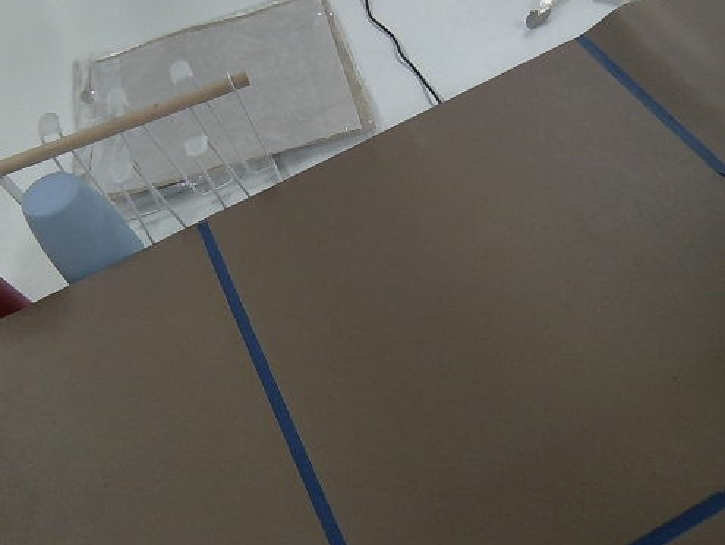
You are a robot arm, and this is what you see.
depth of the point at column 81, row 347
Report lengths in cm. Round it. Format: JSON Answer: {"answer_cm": 57}
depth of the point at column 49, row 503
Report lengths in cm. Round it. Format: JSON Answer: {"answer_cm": 51}
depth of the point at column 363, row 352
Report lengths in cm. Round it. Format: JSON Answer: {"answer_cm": 52}
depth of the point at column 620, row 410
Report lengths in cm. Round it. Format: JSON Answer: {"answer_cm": 47}
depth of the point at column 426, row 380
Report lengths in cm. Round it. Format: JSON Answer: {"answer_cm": 50}
